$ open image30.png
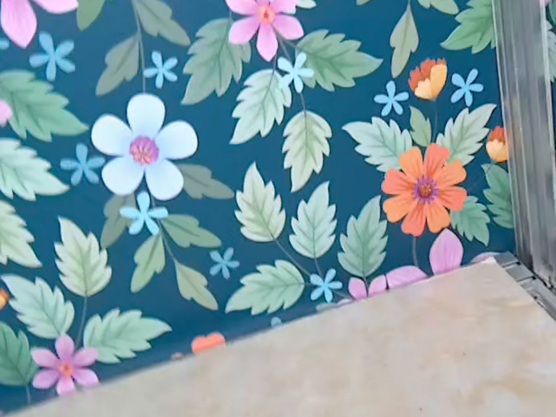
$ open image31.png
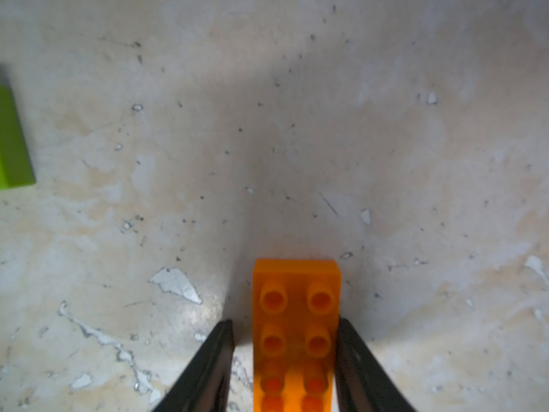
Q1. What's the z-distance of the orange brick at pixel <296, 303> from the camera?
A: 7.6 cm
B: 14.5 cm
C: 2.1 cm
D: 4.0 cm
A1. A

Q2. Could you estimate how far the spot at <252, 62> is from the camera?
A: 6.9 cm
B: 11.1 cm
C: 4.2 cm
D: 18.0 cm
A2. A

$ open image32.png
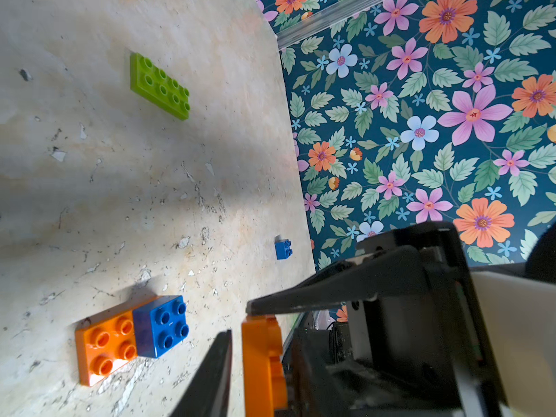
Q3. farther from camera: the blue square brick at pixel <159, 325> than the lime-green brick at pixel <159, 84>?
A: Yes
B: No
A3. B

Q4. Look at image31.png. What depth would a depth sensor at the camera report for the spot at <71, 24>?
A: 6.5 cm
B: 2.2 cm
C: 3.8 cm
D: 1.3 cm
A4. A

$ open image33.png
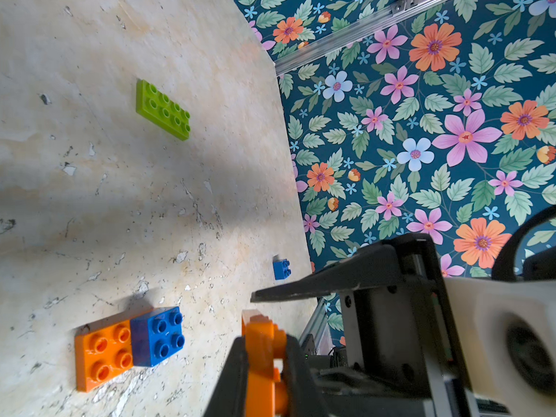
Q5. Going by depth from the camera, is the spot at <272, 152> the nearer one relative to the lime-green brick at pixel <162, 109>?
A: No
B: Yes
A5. A

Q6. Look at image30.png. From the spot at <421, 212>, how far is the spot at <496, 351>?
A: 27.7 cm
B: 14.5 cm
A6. B

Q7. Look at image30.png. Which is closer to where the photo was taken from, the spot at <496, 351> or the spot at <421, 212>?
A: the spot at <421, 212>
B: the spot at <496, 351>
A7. B

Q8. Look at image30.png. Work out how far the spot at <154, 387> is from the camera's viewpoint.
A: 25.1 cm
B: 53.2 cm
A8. B

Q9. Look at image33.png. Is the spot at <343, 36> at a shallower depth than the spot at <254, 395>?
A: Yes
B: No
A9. B

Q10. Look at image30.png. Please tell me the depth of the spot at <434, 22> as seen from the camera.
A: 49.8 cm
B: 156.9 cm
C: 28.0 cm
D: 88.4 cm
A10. A

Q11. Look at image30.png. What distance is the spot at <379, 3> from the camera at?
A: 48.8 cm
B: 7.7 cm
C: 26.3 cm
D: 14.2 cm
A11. A

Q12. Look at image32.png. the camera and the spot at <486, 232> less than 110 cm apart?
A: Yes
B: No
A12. A

